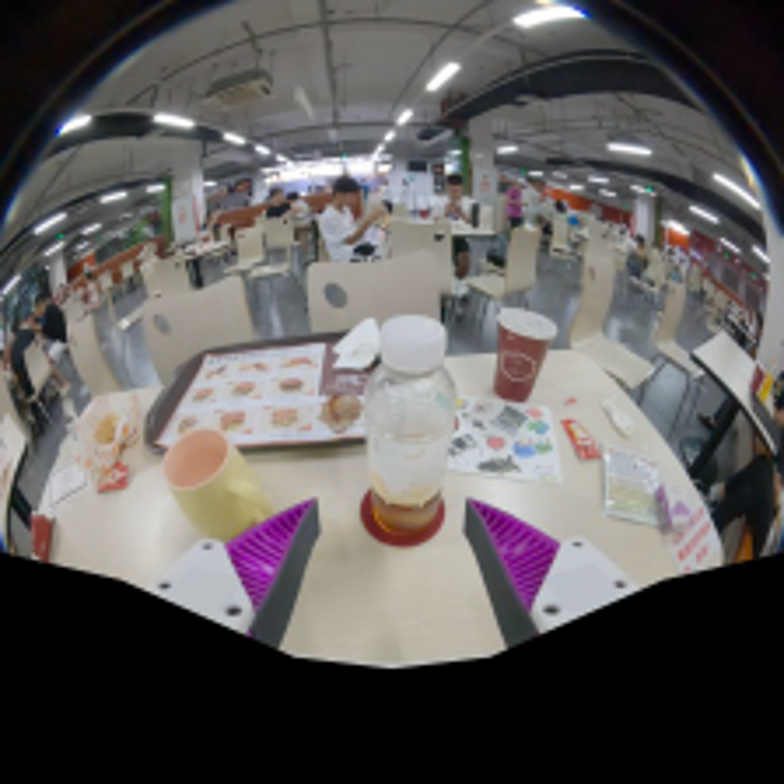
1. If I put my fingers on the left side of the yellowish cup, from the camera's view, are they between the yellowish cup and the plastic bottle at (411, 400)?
no
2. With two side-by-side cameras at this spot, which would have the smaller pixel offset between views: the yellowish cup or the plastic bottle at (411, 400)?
the yellowish cup
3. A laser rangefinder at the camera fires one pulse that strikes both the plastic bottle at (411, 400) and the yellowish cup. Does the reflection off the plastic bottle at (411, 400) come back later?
no
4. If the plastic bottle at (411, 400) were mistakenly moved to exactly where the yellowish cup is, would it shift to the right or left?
left
